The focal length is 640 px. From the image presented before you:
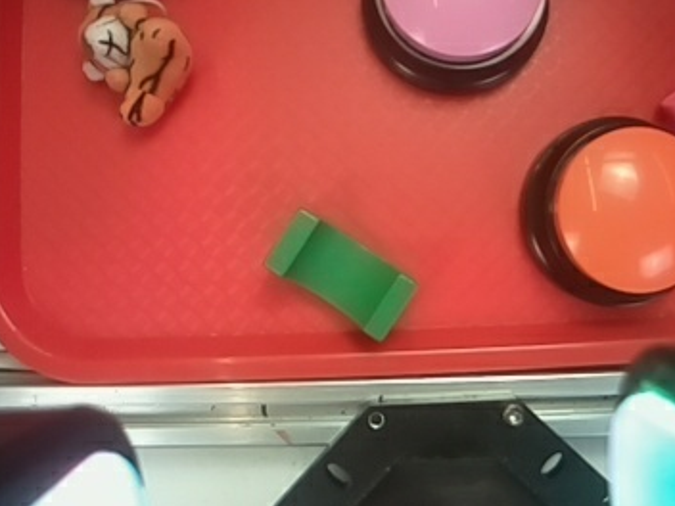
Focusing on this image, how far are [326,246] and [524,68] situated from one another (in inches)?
5.27

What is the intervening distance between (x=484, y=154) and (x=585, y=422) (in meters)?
0.138

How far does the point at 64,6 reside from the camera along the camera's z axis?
1.059 ft

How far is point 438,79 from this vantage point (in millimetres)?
295

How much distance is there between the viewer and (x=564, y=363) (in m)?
0.287

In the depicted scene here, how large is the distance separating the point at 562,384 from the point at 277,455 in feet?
0.460

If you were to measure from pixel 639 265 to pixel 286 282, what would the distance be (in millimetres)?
161

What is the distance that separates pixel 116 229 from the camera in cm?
31.7

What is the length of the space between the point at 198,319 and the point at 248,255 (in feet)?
0.127

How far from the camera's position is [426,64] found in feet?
0.946

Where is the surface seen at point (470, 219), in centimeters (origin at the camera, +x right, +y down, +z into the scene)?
(6.4, -1.6, 30.6)

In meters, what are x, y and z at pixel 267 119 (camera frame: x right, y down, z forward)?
(-0.035, -0.066, 0.314)

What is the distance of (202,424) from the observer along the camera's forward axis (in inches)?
12.16

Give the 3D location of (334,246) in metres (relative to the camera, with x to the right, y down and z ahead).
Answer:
(-0.002, -0.003, 0.291)

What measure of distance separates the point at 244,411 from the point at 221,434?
16 millimetres

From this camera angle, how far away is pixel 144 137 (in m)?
0.318

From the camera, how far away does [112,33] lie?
0.294 metres

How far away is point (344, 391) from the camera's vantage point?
0.989 feet
